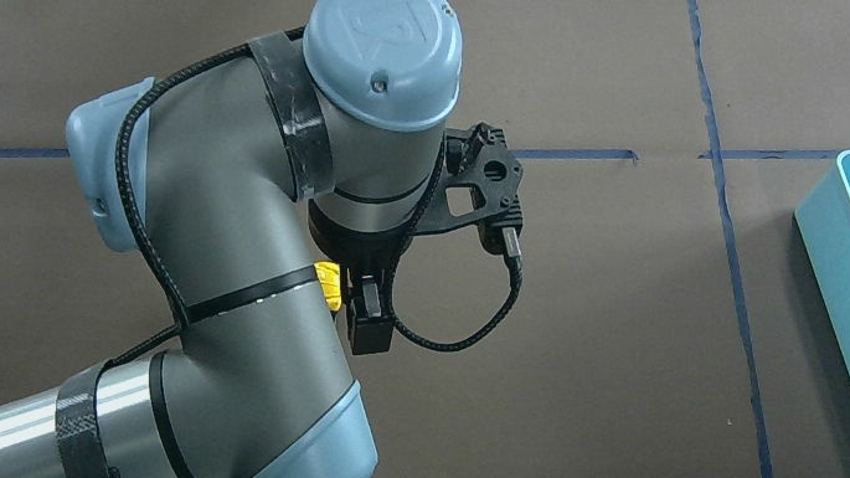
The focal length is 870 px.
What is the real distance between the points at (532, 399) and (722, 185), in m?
0.306
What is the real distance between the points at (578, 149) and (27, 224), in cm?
56.4
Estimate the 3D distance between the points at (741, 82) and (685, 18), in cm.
9.7
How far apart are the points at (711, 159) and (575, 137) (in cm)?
14.1
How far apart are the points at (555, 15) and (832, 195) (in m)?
0.345
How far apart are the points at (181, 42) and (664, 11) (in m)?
0.740
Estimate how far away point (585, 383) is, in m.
0.817
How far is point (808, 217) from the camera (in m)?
0.849
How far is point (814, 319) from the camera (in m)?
0.835
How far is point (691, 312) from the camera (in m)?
0.844
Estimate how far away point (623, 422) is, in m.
0.799
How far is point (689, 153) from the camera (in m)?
0.901
